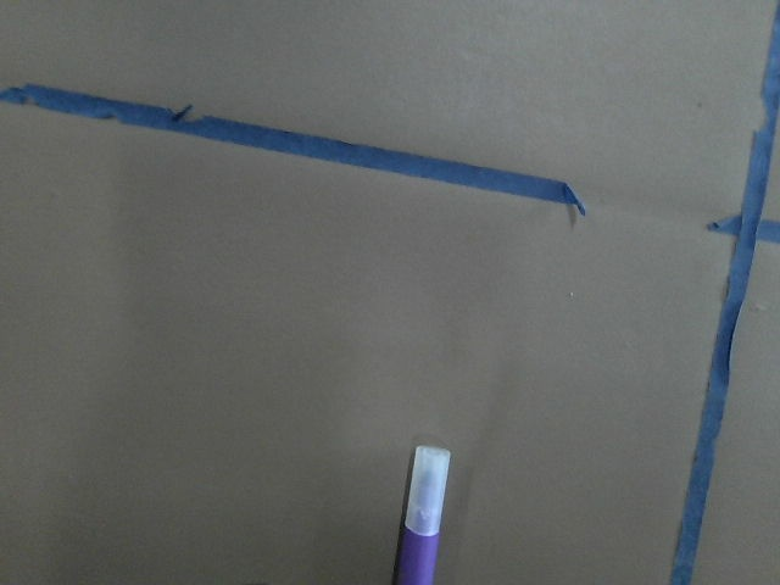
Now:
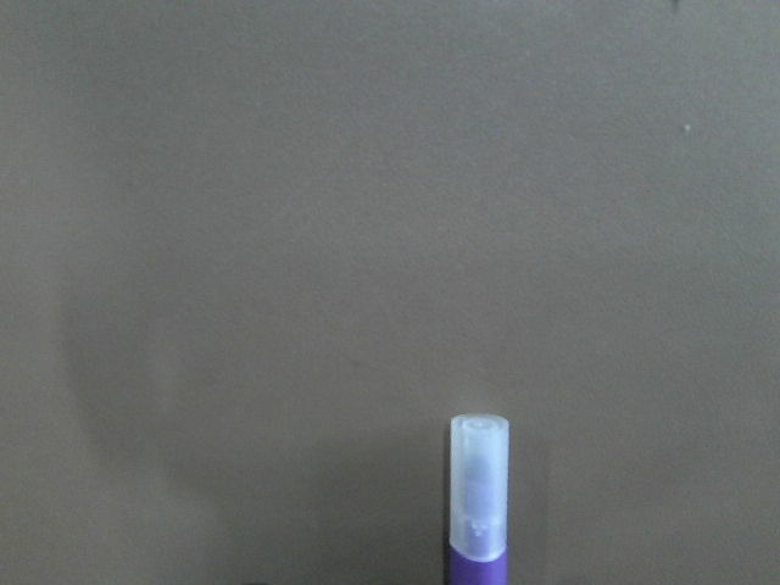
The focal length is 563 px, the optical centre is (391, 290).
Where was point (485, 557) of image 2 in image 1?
[427, 533]
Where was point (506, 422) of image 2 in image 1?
[449, 452]
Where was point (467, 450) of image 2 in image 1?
[424, 466]
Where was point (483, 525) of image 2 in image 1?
[427, 513]
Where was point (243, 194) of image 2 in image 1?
[310, 293]
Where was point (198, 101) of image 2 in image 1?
[292, 235]
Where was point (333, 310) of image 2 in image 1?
[353, 370]
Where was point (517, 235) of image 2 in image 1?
[469, 341]
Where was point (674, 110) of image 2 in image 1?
[565, 283]
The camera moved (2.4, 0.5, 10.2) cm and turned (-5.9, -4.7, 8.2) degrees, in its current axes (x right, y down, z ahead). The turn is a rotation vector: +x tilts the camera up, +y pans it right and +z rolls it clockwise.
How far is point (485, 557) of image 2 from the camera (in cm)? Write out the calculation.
In image 1: (427, 533)
Lens distortion: small
With the camera's turn undone = (427, 533) rotated by (5.9, 4.7, -8.2) degrees = (501, 459)
Parallax in y = 459 − 557 = -98 px
Pixels from centre = 459 − 290 = 169 px
Depth = (focal length × move down − pixels from centre × move ahead) / parallax = (563 × 0.5 − 169 × 10.2) / (-98) = (281.5 − 1723.8) / (-98) = -1442.3 / (-98) = 14.7 cm
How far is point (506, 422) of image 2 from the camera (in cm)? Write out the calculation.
In image 1: (449, 452)
Lens distortion: small
With the camera's turn undone = (449, 452) rotated by (5.9, 4.7, -8.2) degrees = (512, 380)
Parallax in y = 380 − 422 = -42 px
Pixels from centre = 380 − 290 = 90 px
Depth = (focal length × move down − pixels from centre × move ahead) / parallax = (563 × 0.5 − 90 × 10.2) / (-42) = (281.5 − 918) / (-42) = -636.5 / (-42) = 15.2 cm
